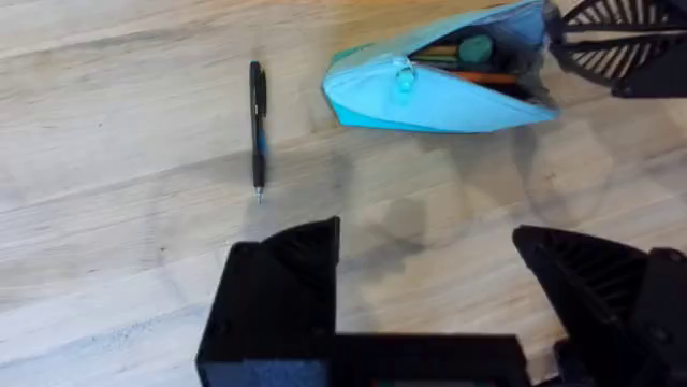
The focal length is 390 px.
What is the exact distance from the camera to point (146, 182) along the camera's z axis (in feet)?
1.28

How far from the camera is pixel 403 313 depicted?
17.39 inches

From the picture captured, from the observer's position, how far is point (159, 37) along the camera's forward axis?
38.9 centimetres

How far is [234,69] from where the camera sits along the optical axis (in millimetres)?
403

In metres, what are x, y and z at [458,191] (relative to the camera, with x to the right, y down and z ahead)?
(0.137, -0.006, 0.452)

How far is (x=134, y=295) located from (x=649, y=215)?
2.024 feet

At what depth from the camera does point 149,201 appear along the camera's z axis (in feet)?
1.28

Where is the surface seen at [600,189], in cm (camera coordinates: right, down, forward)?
(32.4, -0.9, 48.8)

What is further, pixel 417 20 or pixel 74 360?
pixel 417 20

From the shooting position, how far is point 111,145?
1.256 feet

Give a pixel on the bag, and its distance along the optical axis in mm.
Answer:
[451, 97], 367 mm

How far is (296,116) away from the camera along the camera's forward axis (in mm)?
415

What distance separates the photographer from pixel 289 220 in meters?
0.42

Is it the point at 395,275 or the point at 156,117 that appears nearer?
the point at 156,117

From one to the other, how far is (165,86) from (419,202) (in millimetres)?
293

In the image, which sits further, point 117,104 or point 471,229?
point 471,229

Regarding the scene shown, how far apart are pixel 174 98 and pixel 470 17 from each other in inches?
11.47

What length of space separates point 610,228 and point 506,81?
0.24m
